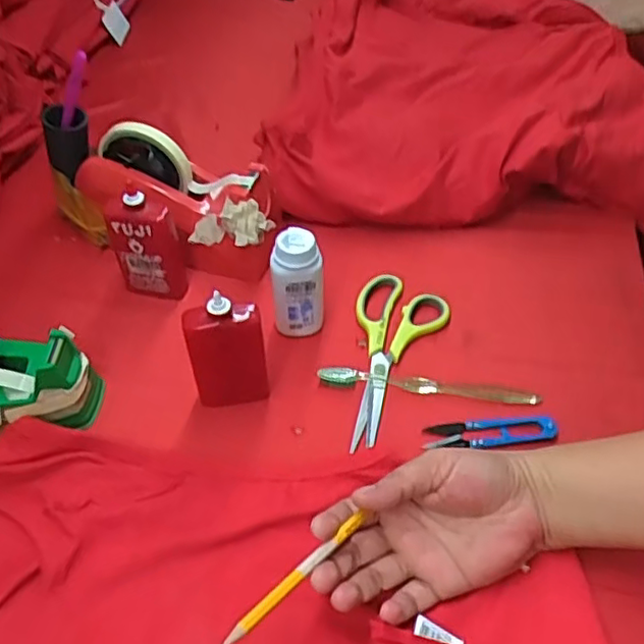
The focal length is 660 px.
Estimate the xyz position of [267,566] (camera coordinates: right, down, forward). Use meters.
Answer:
(-0.038, 0.168, 0.455)

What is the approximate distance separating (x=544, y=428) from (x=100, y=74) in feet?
2.40

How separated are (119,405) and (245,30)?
0.65 m

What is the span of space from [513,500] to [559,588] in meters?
0.06

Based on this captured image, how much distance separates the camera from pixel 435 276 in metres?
0.62

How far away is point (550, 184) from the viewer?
677 millimetres

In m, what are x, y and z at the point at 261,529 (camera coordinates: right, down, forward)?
(-0.043, 0.148, 0.470)

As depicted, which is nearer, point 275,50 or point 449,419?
point 449,419

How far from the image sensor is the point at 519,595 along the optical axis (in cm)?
43.7

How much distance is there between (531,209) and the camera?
688 mm

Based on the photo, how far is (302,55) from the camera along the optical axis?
2.715 feet

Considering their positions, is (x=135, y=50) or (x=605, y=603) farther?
(x=135, y=50)

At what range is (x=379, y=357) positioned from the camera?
57.0 cm

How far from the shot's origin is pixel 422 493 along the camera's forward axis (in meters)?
0.44

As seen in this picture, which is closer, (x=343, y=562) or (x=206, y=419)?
(x=343, y=562)

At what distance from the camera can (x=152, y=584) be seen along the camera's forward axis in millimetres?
445

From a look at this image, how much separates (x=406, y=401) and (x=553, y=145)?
1.019ft

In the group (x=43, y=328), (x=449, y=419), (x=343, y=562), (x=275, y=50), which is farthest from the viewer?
(x=275, y=50)

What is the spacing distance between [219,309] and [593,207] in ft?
1.43

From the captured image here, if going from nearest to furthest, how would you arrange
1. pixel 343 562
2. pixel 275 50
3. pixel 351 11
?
pixel 343 562 → pixel 351 11 → pixel 275 50

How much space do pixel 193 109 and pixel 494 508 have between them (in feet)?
2.04

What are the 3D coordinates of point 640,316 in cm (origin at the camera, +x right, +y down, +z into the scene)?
(29.1, -0.5, 60.3)

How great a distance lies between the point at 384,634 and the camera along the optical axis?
1.341 feet
